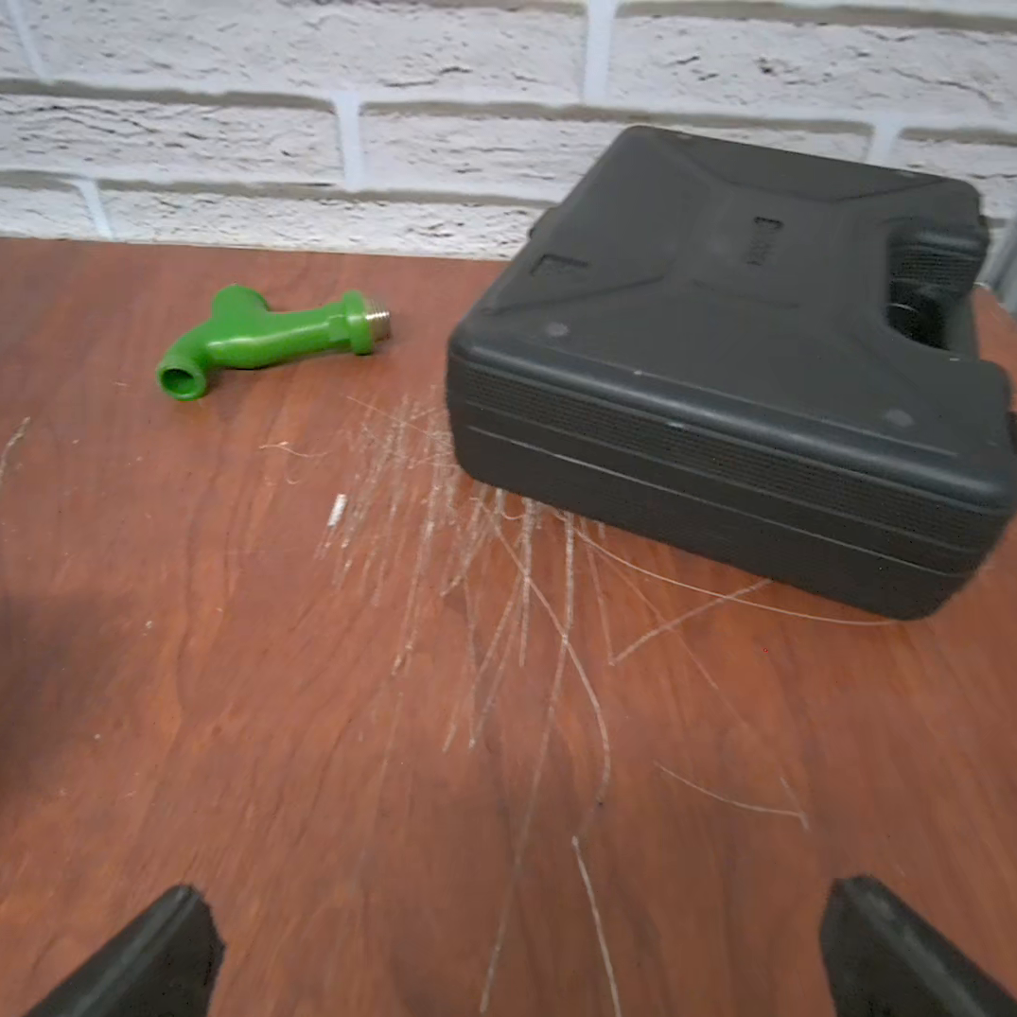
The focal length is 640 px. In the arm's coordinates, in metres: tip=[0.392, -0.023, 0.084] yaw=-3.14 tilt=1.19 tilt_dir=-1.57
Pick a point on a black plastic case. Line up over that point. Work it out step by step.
Black plastic case: pixel (730, 374)
Spot straight below the gripper: (524, 1007)
Offset right in the picture ≈ 0.062 m
Offset up in the picture ≈ 0.150 m
Picture right, in the arm's axes = (cos(yaw), sin(yaw)) = (cos(-3.14), sin(-3.14)) = (-1.000, -0.002)
Picture up, in the arm's axes = (-sin(yaw), cos(yaw)) = (0.002, -1.000)
Move = offset right × picture right + offset up × picture up = 0.062 × (-1.000, -0.002) + 0.150 × (0.002, -1.000) = (-0.062, -0.150) m
New position = tip + move = (0.392, -0.023) + (-0.062, -0.150) = (0.330, -0.173) m
Length of the move = √((-0.062)² + (-0.150)²) = 0.162 m
Lined up before the move (within 0.02 m)? 0.162 ≥ 0.02, so no
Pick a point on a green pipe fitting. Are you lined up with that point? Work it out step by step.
Green pipe fitting: pixel (267, 338)
Spot straight below the gripper: (524, 1007)
Offset right in the picture ≈ -0.123 m
Offset up in the picture ≈ 0.238 m
Picture right, in the arm's axes = (cos(yaw), sin(yaw)) = (cos(-3.14), sin(-3.14)) = (-1.000, -0.002)
Picture up, in the arm's axes = (-sin(yaw), cos(yaw)) = (0.002, -1.000)
Move = offset right × picture right + offset up × picture up = -0.123 × (-1.000, -0.002) + 0.238 × (0.002, -1.000) = (0.123, -0.238) m
New position = tip + move = (0.392, -0.023) + (0.123, -0.238) = (0.515, -0.261) m
Length of the move = √(0.123² + (-0.238)²) = 0.268 m
Lined up (within 0.02 m)? 0.268 ≥ 0.02, so no
